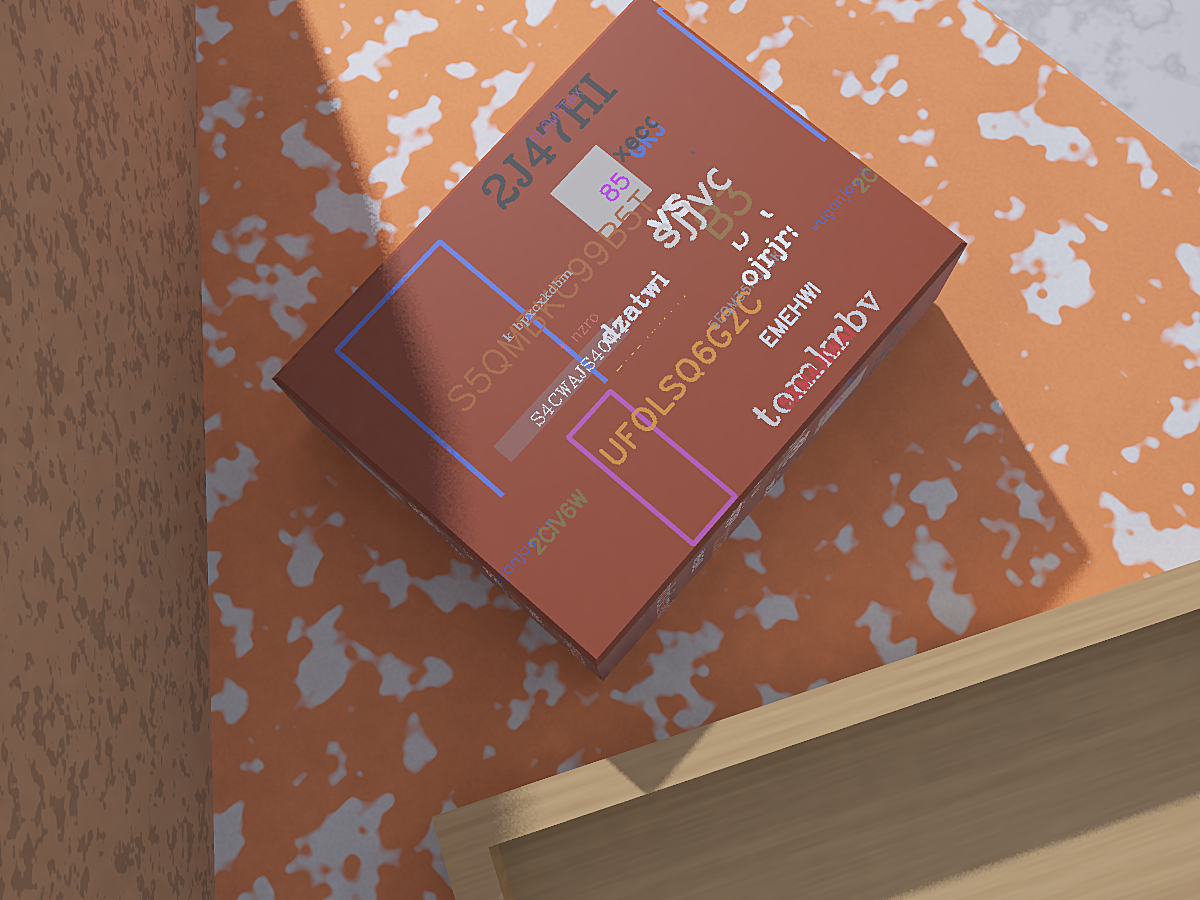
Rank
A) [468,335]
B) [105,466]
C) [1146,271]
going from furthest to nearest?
[1146,271] → [468,335] → [105,466]

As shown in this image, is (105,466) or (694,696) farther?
(694,696)

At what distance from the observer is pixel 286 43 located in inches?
10.90

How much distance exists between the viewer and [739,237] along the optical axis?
23.5 cm

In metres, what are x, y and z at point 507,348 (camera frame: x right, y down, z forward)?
(-0.014, -0.016, 0.232)

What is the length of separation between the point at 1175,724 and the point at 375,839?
13.1cm

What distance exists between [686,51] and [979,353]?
73mm

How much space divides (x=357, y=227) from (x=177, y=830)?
0.356ft

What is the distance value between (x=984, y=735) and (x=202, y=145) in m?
0.173

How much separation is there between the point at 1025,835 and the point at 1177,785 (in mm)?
26

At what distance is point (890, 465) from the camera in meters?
0.255

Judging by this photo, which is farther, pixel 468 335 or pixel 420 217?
pixel 420 217

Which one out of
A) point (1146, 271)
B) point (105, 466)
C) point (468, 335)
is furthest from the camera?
point (1146, 271)

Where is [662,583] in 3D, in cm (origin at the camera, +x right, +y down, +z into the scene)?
(0.9, 2.0, 22.3)

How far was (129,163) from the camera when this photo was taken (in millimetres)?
232

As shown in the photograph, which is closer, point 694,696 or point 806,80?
point 694,696

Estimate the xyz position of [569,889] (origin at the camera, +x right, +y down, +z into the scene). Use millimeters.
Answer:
(-5, 70, 237)

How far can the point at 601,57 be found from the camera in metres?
0.243

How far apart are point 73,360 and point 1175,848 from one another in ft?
0.598

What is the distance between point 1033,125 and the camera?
0.268 meters

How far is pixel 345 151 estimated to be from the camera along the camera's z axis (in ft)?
0.891

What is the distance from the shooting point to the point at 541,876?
9.37 inches

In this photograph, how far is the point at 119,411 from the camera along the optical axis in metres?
0.217
